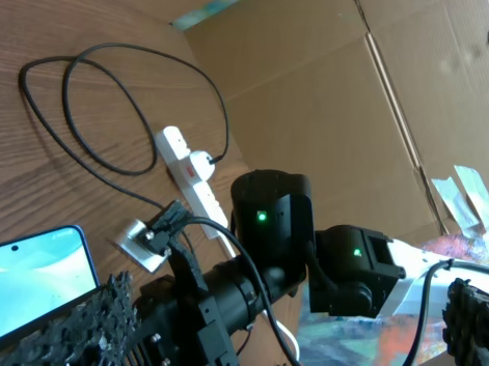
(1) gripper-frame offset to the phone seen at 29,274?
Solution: 8.6 inches to the left / 4.8 inches down / 5.7 inches forward
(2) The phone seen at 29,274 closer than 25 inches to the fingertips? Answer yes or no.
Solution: yes
